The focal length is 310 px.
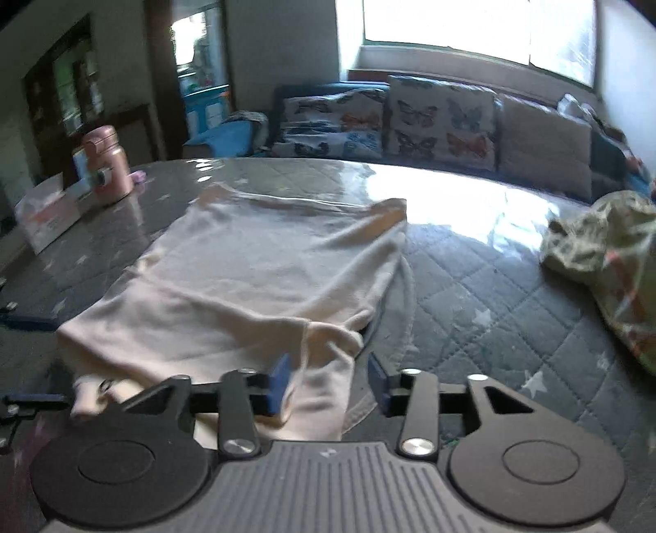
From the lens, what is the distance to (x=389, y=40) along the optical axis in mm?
1849

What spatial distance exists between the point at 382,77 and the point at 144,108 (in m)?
1.992

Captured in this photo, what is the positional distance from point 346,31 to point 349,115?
0.741 m

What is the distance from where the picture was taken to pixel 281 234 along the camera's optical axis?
0.335 meters

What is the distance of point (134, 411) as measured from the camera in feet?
0.210

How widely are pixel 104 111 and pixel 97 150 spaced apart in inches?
111.61

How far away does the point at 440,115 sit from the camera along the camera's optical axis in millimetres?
1346

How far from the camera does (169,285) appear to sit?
256mm

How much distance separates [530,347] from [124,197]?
661mm

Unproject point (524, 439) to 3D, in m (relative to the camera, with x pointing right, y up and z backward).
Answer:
(0.043, -0.034, -0.050)

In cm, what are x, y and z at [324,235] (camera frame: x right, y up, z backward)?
(-0.3, 5.2, -32.6)

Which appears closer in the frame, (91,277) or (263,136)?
(91,277)

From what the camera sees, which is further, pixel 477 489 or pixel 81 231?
pixel 81 231

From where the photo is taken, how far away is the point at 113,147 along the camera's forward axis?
43.1cm

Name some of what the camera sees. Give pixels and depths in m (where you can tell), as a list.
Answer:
- crumpled green patterned garment (607,254)
- flat box (45,213)
- pink bottle (107,168): 0.424 m

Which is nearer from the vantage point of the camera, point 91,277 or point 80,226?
point 91,277

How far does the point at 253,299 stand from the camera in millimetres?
258

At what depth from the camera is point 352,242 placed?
1.022ft
